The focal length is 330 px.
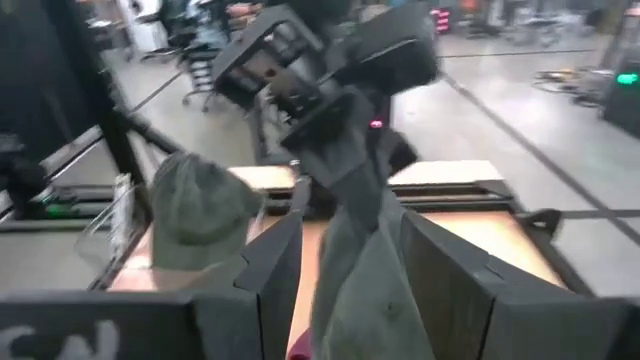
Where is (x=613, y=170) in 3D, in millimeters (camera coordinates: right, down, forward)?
(1949, -53, 2117)

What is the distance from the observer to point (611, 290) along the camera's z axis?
139.0 cm

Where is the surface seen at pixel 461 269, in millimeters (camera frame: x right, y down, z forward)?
(31, 19, 69)

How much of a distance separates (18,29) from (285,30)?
10.555 feet

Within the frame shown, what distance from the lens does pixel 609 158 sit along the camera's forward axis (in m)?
2.236

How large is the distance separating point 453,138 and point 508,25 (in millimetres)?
2922

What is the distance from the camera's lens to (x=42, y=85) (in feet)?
8.486

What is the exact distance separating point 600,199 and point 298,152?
2.348m

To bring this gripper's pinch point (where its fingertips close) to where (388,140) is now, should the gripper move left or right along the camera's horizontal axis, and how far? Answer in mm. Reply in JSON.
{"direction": "right", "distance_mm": 39}

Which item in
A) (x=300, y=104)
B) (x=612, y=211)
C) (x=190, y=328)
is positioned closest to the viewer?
(x=190, y=328)

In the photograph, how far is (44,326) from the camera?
3.4 centimetres

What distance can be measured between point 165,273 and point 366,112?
41.5cm

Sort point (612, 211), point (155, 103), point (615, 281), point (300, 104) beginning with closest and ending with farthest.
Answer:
point (300, 104) < point (615, 281) < point (612, 211) < point (155, 103)

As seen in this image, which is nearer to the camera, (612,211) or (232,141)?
(612,211)

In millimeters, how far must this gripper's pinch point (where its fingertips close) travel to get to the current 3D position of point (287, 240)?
31

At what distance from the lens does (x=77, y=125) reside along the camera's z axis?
299.5 cm

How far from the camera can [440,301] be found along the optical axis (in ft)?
0.258

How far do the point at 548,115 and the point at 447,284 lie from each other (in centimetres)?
349.9

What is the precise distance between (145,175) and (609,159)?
2.849m

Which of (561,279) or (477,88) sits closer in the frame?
(561,279)

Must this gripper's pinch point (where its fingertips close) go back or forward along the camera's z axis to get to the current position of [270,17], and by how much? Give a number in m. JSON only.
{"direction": "forward", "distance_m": 0.057}

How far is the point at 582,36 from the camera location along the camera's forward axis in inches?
159.09

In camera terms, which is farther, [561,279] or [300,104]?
[561,279]

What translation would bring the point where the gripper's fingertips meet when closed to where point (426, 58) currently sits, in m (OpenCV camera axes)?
(0.065, -0.103, 0.117)

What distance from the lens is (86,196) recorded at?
2.363 ft

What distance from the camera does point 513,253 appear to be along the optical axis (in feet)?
1.779

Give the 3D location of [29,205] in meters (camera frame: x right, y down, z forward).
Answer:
(-0.591, 0.055, 0.658)
